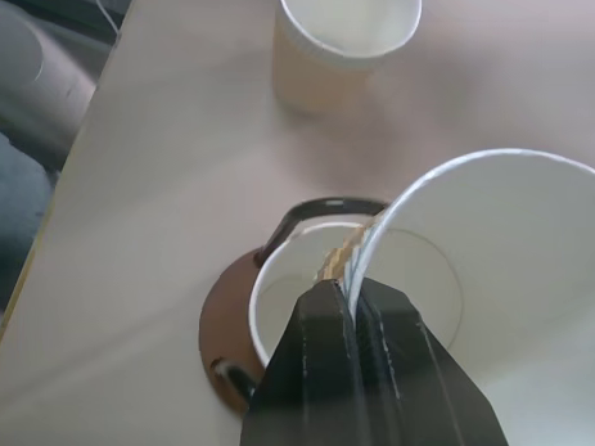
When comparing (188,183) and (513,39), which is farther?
(513,39)

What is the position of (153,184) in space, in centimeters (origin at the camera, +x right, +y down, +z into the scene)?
(-8.2, -2.2, 29.2)

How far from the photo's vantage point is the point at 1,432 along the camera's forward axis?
0.250 metres

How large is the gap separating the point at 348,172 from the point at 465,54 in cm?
12.7

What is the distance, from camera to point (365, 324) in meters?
0.074

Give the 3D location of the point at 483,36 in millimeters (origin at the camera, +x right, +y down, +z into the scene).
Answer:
(133, -133, 368)

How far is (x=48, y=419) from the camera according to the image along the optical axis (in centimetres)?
25.5

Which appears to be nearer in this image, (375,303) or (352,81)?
(375,303)

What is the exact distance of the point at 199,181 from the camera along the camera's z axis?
29.8 centimetres

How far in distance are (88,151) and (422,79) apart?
21.8cm

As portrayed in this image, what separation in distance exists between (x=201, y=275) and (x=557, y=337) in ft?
0.678

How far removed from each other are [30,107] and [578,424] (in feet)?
1.474

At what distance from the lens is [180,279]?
0.930ft

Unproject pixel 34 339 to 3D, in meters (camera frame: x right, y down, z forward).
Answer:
(-0.138, 0.061, 0.262)

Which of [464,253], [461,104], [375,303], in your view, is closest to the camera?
[375,303]

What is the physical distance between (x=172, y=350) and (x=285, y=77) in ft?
0.544

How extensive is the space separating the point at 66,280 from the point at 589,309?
0.249 meters

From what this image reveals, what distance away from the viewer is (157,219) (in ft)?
0.946

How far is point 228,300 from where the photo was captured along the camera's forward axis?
28.0cm

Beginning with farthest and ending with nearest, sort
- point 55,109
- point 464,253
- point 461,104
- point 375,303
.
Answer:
point 55,109 > point 461,104 > point 464,253 > point 375,303

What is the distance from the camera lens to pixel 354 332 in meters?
0.073

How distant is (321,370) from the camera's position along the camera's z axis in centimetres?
6.5

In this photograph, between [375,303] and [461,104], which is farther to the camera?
[461,104]
